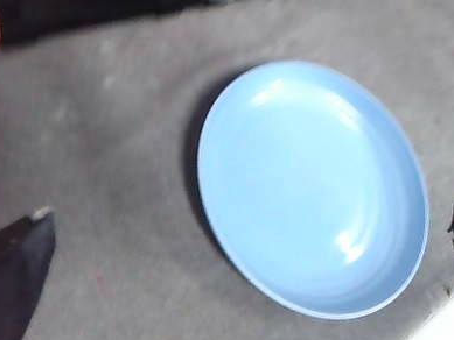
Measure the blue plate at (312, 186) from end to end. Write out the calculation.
Actual size ≈ 20.0 cm
Edge pixels: (262, 65), (362, 315)
Apparent size = √((362 − 262)² + (315 − 65)²) = 269 px
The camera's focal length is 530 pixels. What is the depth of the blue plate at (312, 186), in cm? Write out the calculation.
Depth = focal length × actual size / apparent size = 530 × 20.0 / 269 = 39.4 cm
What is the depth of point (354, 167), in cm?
44.8
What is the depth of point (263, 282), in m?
0.355
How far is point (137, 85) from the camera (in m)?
0.403
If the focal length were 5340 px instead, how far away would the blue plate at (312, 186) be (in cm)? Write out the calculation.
Depth = focal length × actual size / apparent size = 5340 × 20.0 / 269 = 397.0 cm
